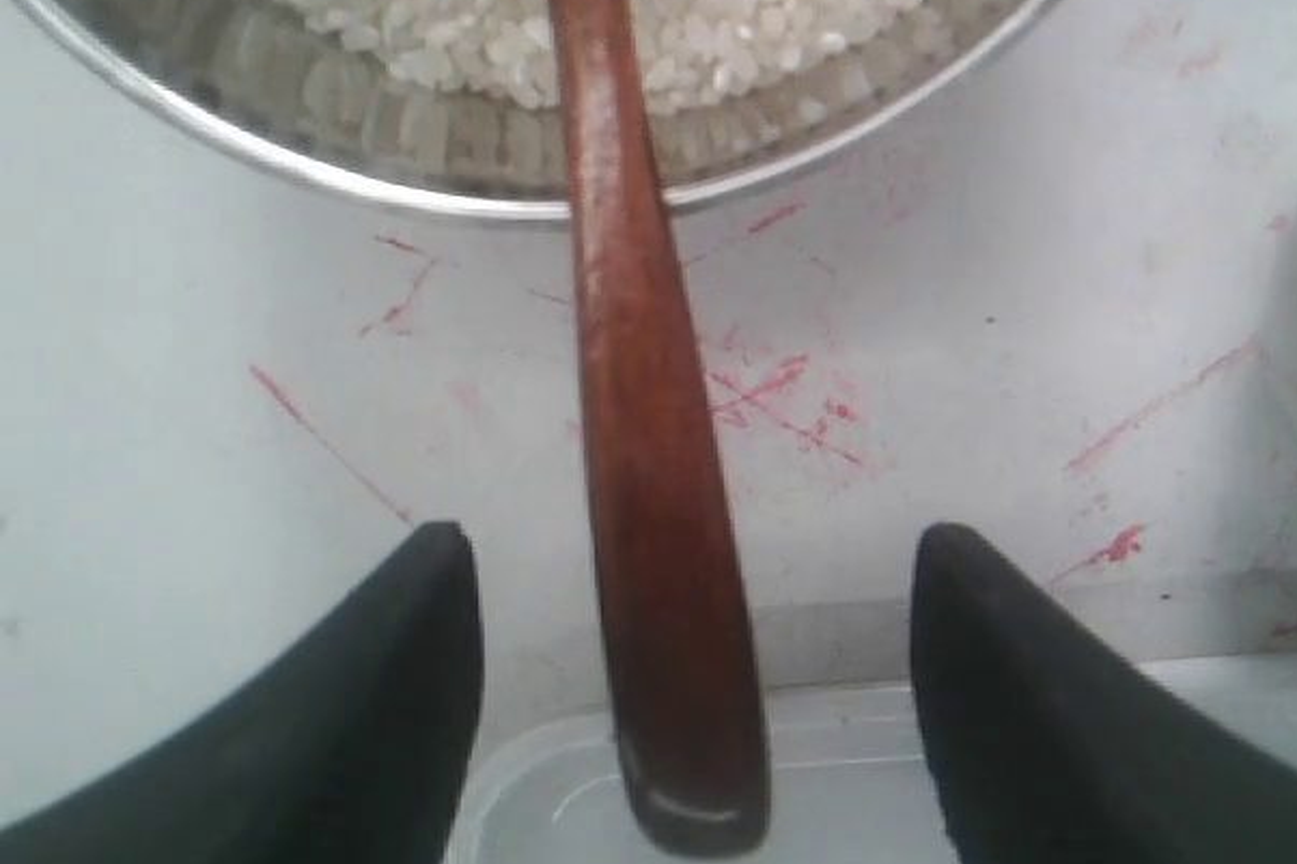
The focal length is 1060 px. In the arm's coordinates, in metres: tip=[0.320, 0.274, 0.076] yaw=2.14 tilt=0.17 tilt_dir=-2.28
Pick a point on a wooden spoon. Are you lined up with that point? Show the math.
Wooden spoon: pixel (677, 625)
Where the gripper would land: (682, 650)
Error right in the image ≈ 0.000 m
Error up in the image ≈ 0.012 m
Image right, in the arm's axes = (cos(yaw), sin(yaw)) = (cos(2.14), sin(2.14)) = (-0.539, 0.842)
Image up, in the arm's axes = (-sin(yaw), cos(yaw)) = (-0.842, -0.539)
Move = error right × image right + error up × image up = 0.000 × (-0.539, 0.842) + 0.012 × (-0.842, -0.539) = (-0.010, -0.006) m
New position = tip + move = (0.320, 0.274) + (-0.010, -0.006) = (0.310, 0.268) m
Distance to move = √((-0.010)² + (-0.006)²) = 0.012 m
Lined up (within 0.02 m)? 0.012 < 0.02, so yes
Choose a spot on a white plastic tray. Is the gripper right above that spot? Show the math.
White plastic tray: pixel (548, 856)
Where the gripper would land: (682, 650)
Error right in the image ≈ -0.025 m
Error up in the image ≈ -0.074 m
Image right, in the arm's axes = (cos(yaw), sin(yaw)) = (cos(2.14), sin(2.14)) = (-0.539, 0.842)
Image up, in the arm's axes = (-sin(yaw), cos(yaw)) = (-0.842, -0.539)
Move = error right × image right + error up × image up = -0.025 × (-0.539, 0.842) + (-0.074) × (-0.842, -0.539) = (0.076, 0.019) m
New position = tip + move = (0.320, 0.274) + (0.076, 0.019) = (0.396, 0.293) m
Distance to move = √(0.076² + 0.019²) = 0.078 m
Lined up (within 0.02 m)? 0.078 ≥ 0.02, so no
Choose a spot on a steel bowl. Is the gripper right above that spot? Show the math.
Steel bowl: pixel (184, 29)
Where the gripper would land: (682, 650)
Error right in the image ≈ -0.055 m
Error up in the image ≈ 0.067 m
Image right, in the arm's axes = (cos(yaw), sin(yaw)) = (cos(2.14), sin(2.14)) = (-0.539, 0.842)
Image up, in the arm's axes = (-sin(yaw), cos(yaw)) = (-0.842, -0.539)
Move = error right × image right + error up × image up = -0.055 × (-0.539, 0.842) + 0.067 × (-0.842, -0.539) = (-0.027, -0.082) m
New position = tip + move = (0.320, 0.274) + (-0.027, -0.082) = (0.293, 0.192) m
Distance to move = √((-0.027)² + (-0.082)²) = 0.086 m
Lined up (within 0.02 m)? 0.086 ≥ 0.02, so no
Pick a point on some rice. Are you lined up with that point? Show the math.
Rice: pixel (466, 33)
Where the gripper would land: (682, 650)
Error right in the image ≈ -0.028 m
Error up in the image ≈ 0.069 m
Image right, in the arm's axes = (cos(yaw), sin(yaw)) = (cos(2.14), sin(2.14)) = (-0.539, 0.842)
Image up, in the arm's axes = (-sin(yaw), cos(yaw)) = (-0.842, -0.539)
Move = error right × image right + error up × image up = -0.028 × (-0.539, 0.842) + 0.069 × (-0.842, -0.539) = (-0.043, -0.061) m
New position = tip + move = (0.320, 0.274) + (-0.043, -0.061) = (0.277, 0.213) m
Distance to move = √((-0.043)² + (-0.061)²) = 0.075 m
Lined up (within 0.02 m)? 0.075 ≥ 0.02, so no
